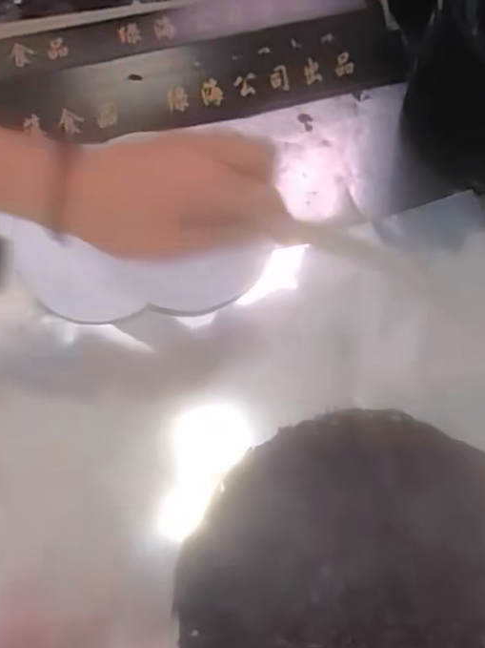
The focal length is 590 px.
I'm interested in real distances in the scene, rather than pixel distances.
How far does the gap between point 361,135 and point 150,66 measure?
19.0 centimetres

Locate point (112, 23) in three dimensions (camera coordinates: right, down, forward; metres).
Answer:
(-0.108, -0.252, 0.527)

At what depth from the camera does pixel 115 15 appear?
0.53 m

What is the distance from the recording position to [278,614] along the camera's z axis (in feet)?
1.15

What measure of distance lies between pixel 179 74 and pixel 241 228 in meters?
0.26

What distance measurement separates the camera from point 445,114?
0.48 metres

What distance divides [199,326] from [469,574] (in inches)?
10.95

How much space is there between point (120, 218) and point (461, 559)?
284 mm

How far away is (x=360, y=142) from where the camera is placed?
52.1 cm

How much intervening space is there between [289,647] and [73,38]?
49.5cm

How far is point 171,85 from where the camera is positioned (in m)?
0.52

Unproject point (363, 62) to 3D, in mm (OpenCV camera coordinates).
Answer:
(109, -230, 538)

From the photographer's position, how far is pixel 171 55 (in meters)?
0.52

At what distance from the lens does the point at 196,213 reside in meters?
0.31

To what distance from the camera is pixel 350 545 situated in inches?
14.16

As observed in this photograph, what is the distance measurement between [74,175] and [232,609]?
26.5cm

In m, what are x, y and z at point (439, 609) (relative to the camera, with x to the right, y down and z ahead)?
(0.120, 0.174, 0.346)

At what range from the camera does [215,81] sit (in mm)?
521
